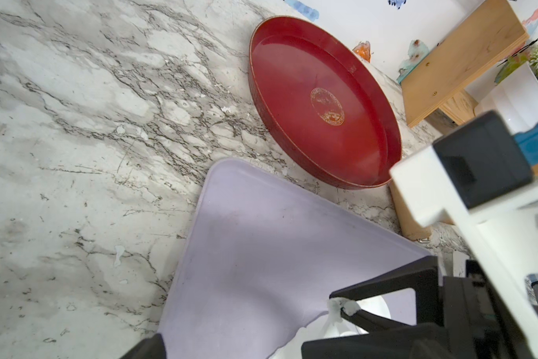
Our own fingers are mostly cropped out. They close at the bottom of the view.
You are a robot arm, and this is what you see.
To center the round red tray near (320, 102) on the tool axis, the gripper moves 2.2 inches right and 1.2 inches up.
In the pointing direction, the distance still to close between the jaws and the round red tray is 15.5 inches.
